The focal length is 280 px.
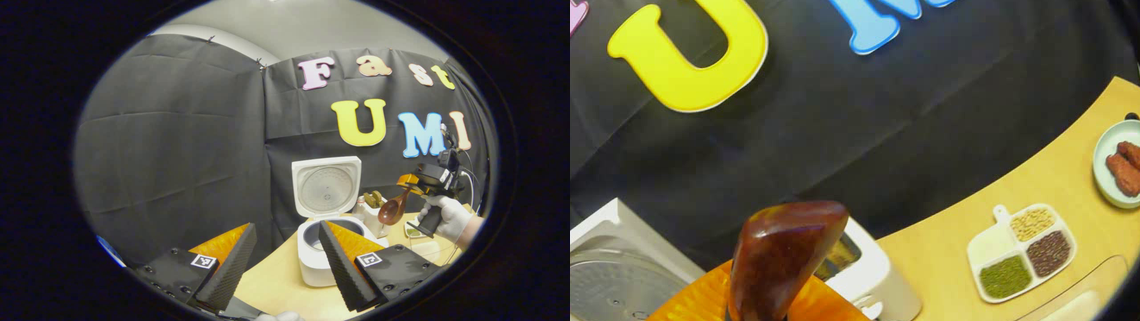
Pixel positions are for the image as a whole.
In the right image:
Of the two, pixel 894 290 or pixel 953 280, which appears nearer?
pixel 894 290

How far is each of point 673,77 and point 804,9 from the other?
305 mm

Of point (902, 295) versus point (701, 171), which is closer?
point (902, 295)

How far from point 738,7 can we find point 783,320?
0.55 meters

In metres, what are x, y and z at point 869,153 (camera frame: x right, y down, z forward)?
(0.031, -0.014, 0.567)

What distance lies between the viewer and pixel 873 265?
294mm

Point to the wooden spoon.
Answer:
(780, 269)

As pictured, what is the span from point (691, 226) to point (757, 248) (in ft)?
2.15

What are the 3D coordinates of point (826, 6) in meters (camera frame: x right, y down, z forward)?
(-0.031, -0.329, 0.455)

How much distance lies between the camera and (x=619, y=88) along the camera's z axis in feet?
1.42

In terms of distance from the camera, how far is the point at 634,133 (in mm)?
476

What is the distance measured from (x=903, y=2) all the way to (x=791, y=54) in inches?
10.46

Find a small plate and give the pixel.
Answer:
(1126,164)

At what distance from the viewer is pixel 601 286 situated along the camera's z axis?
0.570 ft

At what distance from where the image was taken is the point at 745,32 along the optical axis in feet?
1.43

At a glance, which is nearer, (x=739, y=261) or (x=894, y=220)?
(x=739, y=261)

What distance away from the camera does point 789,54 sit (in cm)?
47.7

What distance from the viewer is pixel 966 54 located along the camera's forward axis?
51.7cm

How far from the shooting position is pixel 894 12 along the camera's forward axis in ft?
1.57
